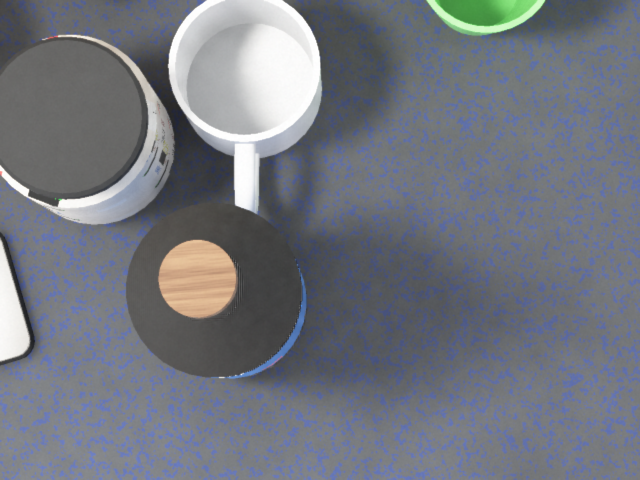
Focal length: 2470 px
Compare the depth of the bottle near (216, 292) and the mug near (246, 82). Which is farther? The mug.
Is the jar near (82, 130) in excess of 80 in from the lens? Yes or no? No.
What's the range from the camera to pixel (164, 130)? 46.7 in.
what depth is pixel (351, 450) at 49.2 in.
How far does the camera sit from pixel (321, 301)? 49.4 in.
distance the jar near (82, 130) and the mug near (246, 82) 6.3 in.
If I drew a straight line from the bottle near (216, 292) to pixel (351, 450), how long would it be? 12.3 in.
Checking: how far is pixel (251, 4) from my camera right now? 47.1 in.
